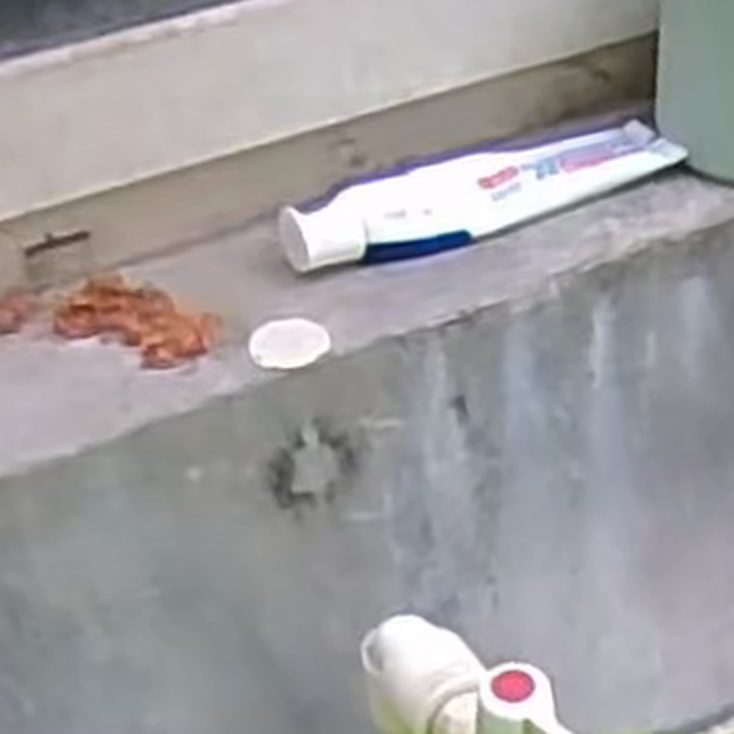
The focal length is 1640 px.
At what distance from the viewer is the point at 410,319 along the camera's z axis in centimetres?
61.3

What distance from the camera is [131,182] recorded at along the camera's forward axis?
2.077 feet

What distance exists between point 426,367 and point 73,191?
0.469 feet

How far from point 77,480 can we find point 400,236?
0.507ft

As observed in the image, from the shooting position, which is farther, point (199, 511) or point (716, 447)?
point (716, 447)

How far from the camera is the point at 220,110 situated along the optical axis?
0.630m

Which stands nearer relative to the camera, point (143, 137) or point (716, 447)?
point (143, 137)

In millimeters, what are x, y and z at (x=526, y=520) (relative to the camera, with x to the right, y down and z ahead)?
(67, 64, 686)

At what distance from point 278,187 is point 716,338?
7.43 inches

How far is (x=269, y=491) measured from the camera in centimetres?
61.3

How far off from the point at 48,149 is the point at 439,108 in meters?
0.166

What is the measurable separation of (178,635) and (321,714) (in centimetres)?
9.3

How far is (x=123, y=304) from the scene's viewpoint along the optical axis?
0.621 m

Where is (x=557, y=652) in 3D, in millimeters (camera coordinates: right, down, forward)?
(86, 129, 734)

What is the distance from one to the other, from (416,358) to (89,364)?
4.64 inches

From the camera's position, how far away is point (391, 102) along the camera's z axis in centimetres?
65.7

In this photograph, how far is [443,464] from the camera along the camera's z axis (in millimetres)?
648

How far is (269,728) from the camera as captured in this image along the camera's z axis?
2.238 feet

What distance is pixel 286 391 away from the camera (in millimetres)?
595

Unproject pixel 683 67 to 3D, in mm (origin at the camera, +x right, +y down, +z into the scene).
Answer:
(127, -120, 660)

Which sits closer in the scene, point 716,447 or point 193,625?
point 193,625
